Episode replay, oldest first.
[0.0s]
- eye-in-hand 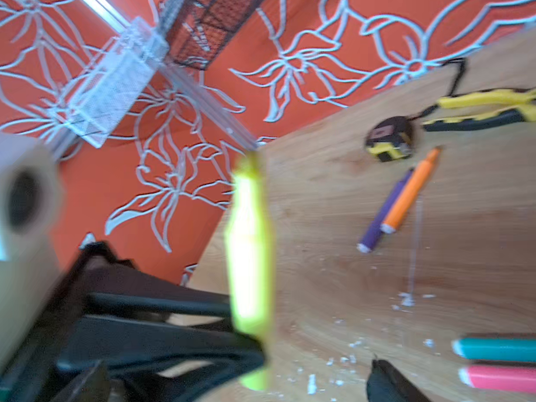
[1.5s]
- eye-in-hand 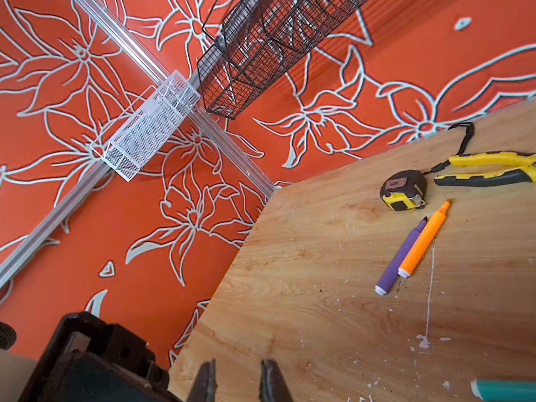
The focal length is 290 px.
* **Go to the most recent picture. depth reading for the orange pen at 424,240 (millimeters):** 412
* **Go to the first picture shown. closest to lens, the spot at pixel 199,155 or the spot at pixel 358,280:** spot at pixel 358,280
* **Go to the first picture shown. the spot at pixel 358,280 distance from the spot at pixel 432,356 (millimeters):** 115
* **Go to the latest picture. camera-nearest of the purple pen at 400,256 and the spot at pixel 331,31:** purple pen at 400,256
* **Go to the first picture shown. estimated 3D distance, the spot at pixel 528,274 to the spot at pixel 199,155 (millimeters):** 749
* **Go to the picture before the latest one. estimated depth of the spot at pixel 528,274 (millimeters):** 264
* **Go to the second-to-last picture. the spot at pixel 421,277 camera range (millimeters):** 325
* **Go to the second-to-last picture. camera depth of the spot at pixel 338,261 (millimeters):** 421
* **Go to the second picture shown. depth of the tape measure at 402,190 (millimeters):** 476
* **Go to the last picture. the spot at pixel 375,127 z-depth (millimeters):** 655
